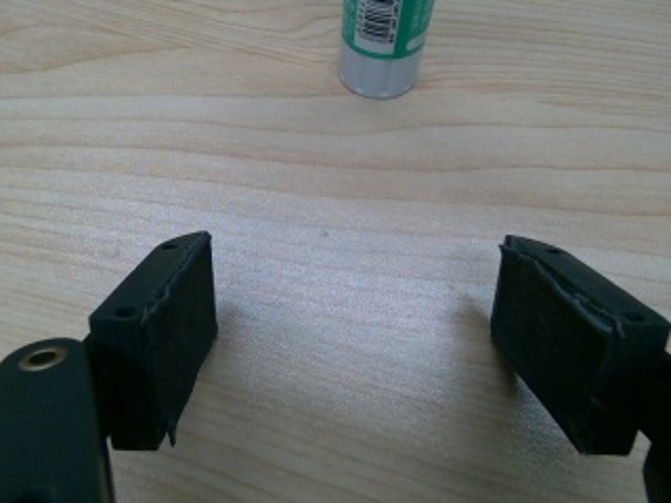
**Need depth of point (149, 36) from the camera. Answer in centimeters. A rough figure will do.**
15 centimeters.

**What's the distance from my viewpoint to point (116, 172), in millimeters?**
124 millimeters.

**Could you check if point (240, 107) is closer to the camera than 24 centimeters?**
Yep.

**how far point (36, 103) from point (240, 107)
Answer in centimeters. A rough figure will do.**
6 centimeters.

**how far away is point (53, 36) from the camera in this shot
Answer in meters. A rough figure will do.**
0.15 meters.

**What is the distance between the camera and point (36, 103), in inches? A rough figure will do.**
5 inches.

